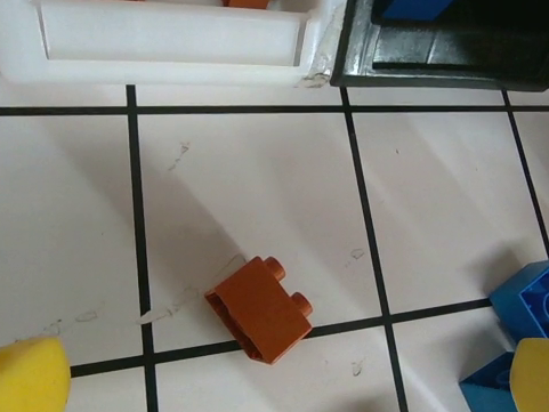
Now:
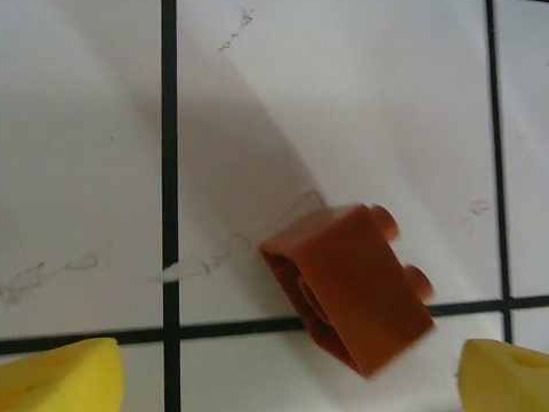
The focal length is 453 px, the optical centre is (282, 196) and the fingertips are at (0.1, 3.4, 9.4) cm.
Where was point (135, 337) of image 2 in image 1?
[124, 363]
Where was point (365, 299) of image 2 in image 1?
[264, 314]
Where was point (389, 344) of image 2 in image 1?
[283, 341]
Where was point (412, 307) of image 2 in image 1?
[295, 316]
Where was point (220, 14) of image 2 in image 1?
[168, 148]
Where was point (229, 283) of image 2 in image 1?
[186, 321]
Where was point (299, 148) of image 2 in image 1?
[226, 227]
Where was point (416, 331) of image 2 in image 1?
[300, 332]
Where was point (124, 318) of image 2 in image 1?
[117, 351]
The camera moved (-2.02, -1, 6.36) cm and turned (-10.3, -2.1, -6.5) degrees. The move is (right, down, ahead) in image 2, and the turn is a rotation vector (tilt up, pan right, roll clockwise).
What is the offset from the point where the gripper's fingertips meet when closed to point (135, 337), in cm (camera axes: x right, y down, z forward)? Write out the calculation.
Same point in image 1: (124, 363)
Lens distortion: small
With the camera's turn undone = (124, 363) rotated by (10.3, 2.1, 6.5) degrees = (137, 257)
Parallax in y = 257 - 337 = -80 px
Pixels from centre = 257 - 196 = 61 px
Depth = (focal length * move down - pixels from centre * move ahead) / parallax = (453 * (-1) - 61 * 6.36) / (-80) = (-453 - 387.96) / (-80) = -840.96 / (-80) = 10.5 cm
Right of the camera = (x - centre x) * depth / focal length = (135 - 282) * 10.5 / 453 = -3.4 cm
Down from the camera = (y - centre y) * depth / focal length = (337 - 196) * 10.5 / 453 = 3.3 cm
Offset = (right, down, depth) - fingertips = (-3.4, 3.3, 10.5) - (0.1, 3.4, 9.4) = (-3.5, -0.1, 1.1) cm
Between the fingers? maybe
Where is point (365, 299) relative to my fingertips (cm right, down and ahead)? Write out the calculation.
Same point in image 1: (264, 314)
Lens distortion: small
With the camera's turn undone = (264, 314) rotated by (10.3, 2.1, 6.5) degrees = (273, 228)
Parallax in x = 273 - 365 = -92 px
Pixels from centre = 273 - 282 = -9 px
Depth = (focal length * move right - pixels from centre * move ahead) / parallax = (453 * (-2.02) - (-9) * 6.36) / (-92) = (-915.06 - (-57.24)) / (-92) = -857.82 / (-92) = 9.3 cm
Right of the camera = (x - centre x) * depth / focal length = (365 - 282) * 9.3 / 453 = 1.7 cm
Down from the camera = (y - centre y) * depth / focal length = (299 - 196) * 9.3 / 453 = 2.1 cm
Offset = (right, down, depth) - fingertips = (1.7, 2.1, 9.3) - (0.1, 3.4, 9.4) = (1.6, -1.3, -0.1) cm
Between the fingers? maybe
